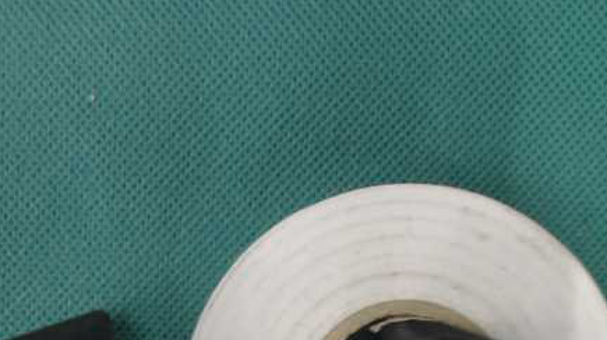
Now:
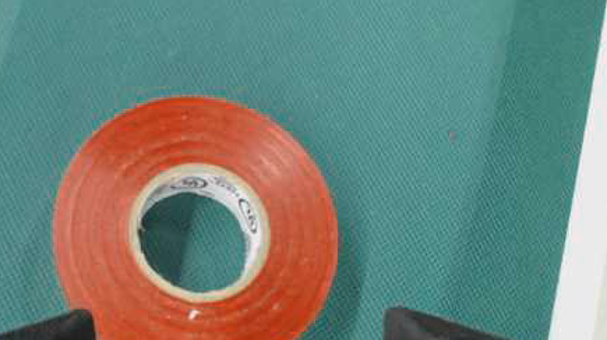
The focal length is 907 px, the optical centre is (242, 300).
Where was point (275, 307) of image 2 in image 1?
out of view
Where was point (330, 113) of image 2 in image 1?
out of view
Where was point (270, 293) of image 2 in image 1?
out of view
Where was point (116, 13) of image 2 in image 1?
out of view
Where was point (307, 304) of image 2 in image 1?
out of view
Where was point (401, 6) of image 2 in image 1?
out of view
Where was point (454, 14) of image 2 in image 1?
out of view
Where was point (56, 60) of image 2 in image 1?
out of view
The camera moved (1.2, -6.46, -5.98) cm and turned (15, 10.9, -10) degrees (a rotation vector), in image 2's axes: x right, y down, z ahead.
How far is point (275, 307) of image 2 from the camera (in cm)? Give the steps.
Same point in image 1: out of view, so can't triangulate
Depth by eye ~ 23.3 cm
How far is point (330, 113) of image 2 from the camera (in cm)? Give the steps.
Same point in image 1: out of view, so can't triangulate
Depth by eye ~ 26.5 cm
